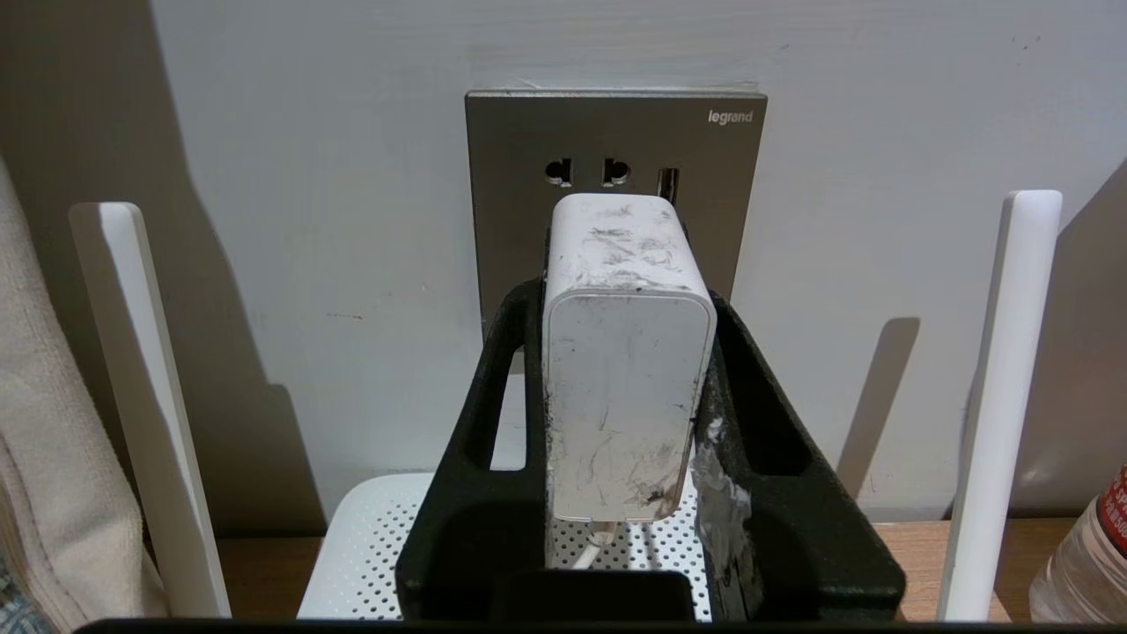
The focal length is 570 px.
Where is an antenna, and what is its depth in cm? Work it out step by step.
Pixel: (145, 396)
Opposite edges: (119, 418), (184, 403)
Span in the image = √((184 − 119)² + (418 − 403)²) = 67 px
Actual span ≈ 1.6 cm
Distance from the camera = focal length × actual span / span in the image = 570 × 1.6 / 67 = 13.6 cm
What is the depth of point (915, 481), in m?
0.248
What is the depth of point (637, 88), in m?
0.166
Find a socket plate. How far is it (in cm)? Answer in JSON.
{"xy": [519, 175], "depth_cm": 17.0}
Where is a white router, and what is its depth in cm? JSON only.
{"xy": [378, 545], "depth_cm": 21.0}
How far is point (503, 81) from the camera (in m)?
0.165
